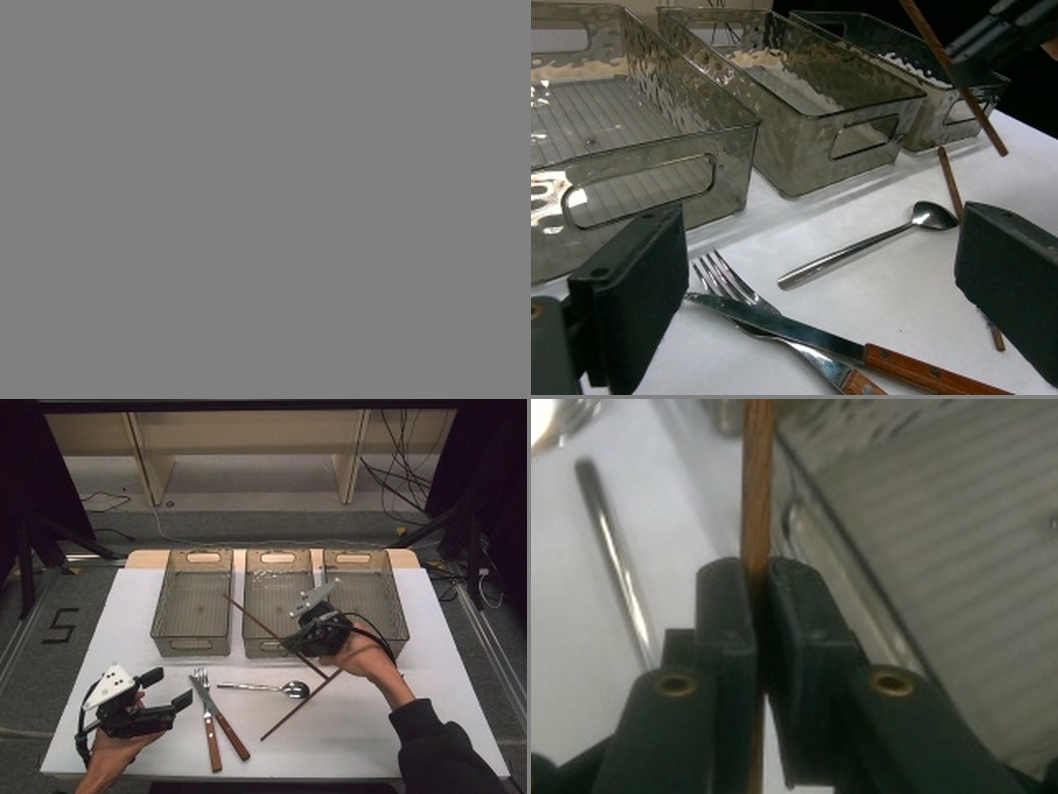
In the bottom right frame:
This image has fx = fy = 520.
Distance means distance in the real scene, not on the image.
The spot at [1049, 447] and the spot at [1042, 560] sit about 6.4 cm from each other.
In this image, the depth of the spot at [1049, 447] is roughly 28.3 cm.
The camera sees the spot at [615, 493] at a depth of 24.0 cm.
From the spot at [1052, 622] to the spot at [615, 493] it is 20.7 cm.
Straight-line distance, the spot at [594, 467] to the spot at [944, 429]: 17.9 cm.
